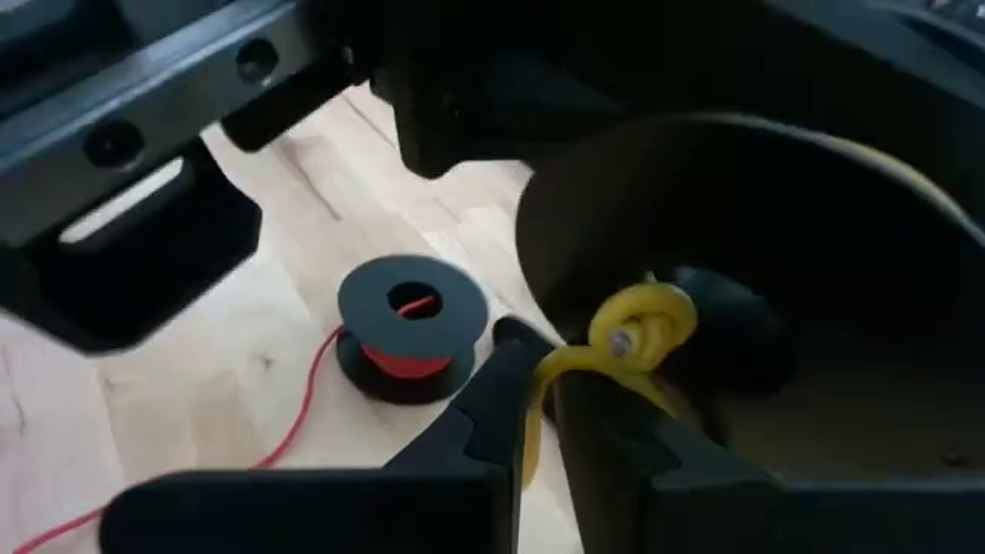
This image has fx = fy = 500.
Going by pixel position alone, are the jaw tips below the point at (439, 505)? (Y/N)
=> N
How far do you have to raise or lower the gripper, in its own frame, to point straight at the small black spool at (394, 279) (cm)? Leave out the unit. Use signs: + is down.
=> 2.6
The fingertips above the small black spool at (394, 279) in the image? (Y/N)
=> N
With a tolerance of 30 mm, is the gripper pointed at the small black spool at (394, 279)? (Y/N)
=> N
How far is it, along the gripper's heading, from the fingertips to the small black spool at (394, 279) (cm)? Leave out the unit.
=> 12.3
